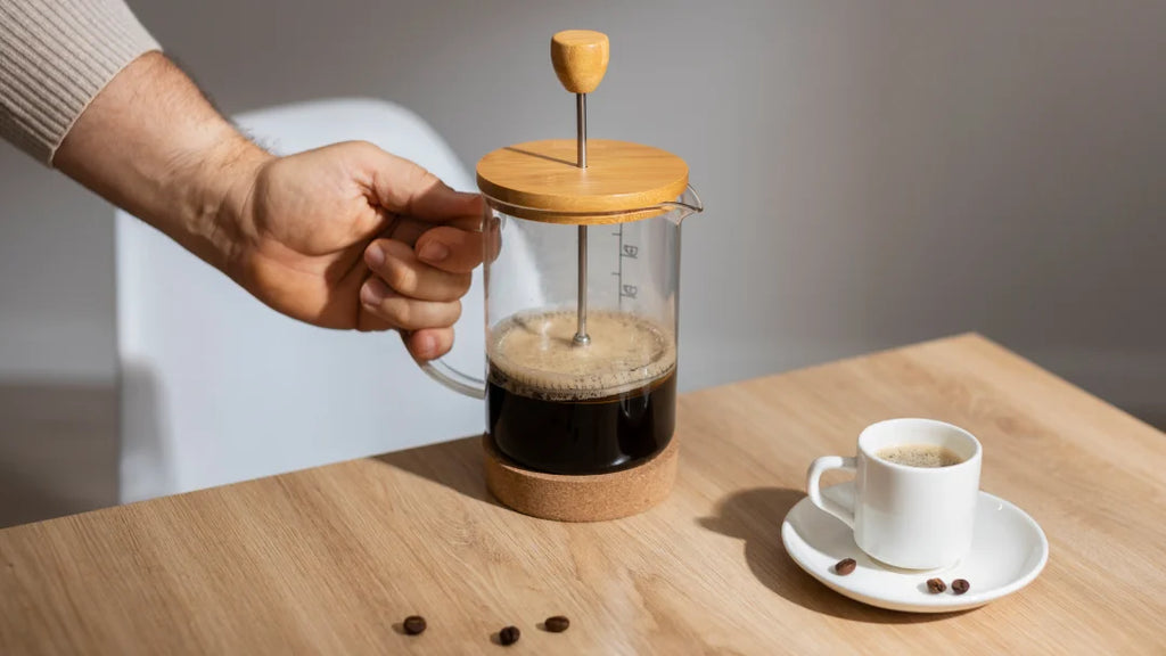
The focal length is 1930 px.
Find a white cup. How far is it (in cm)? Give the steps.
Pixel: (909, 494)
Edges: (811, 468), (974, 513)
Span in pixels = sqrt((974 - 811)**2 + (513 - 468)**2) = 169 px
Actual span ~ 7.9 cm
Distance = focal length * actual span / span in pixels = 1930 * 7.9 / 169 = 90.2 cm
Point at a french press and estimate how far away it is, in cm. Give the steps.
Pixel: (581, 314)
Edges: (574, 517), (588, 31)
Span in pixels = sqrt((588 - 574)**2 + (517 - 31)**2) = 486 px
Actual span ~ 24.6 cm
Distance = focal length * actual span / span in pixels = 1930 * 24.6 / 486 = 97.7 cm
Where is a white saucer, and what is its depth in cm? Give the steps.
Pixel: (908, 590)
Edges: (786, 550), (1045, 562)
Span in pixels = sqrt((1045 - 786)**2 + (562 - 550)**2) = 259 px
Actual span ~ 12.4 cm
Distance = focal length * actual span / span in pixels = 1930 * 12.4 / 259 = 92.4 cm
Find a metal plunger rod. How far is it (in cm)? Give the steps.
Pixel: (581, 81)
Edges: (579, 30), (583, 344)
Span in pixels = sqrt((583 - 579)**2 + (344 - 30)**2) = 314 px
Actual span ~ 15.4 cm
Distance = focal length * actual span / span in pixels = 1930 * 15.4 / 314 = 94.7 cm
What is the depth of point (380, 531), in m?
0.971
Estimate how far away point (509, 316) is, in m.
0.998
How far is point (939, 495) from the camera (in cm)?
89.4
